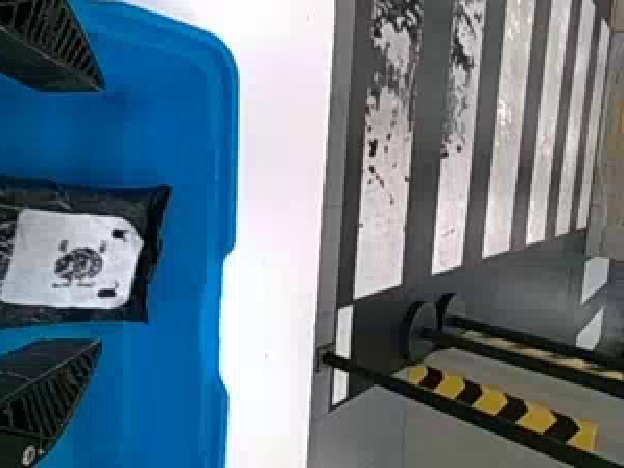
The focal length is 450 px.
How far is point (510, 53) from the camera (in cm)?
283.5
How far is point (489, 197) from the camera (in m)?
2.877
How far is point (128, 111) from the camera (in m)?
0.278
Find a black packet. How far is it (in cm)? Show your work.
Location: (32, 255)
Edge pixels: (6, 327), (28, 180)
Span in the image = sqrt((28 - 6)^2 + (327 - 180)^2) = 149 px
Actual span ≈ 7.4 cm
Distance from the camera = focal length * actual span / span in the image = 450 * 7.4 / 149 = 22.3 cm
